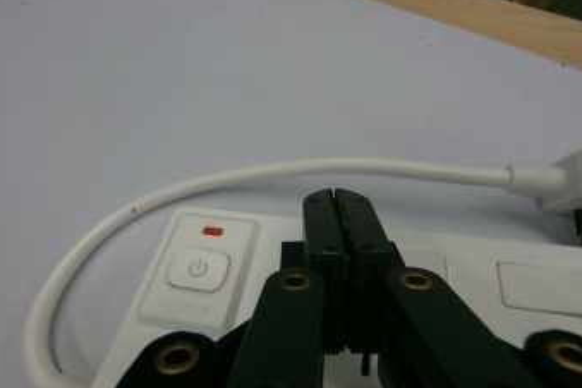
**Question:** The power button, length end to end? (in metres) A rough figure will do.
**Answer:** 0.02 metres

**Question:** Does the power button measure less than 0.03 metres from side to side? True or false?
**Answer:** true

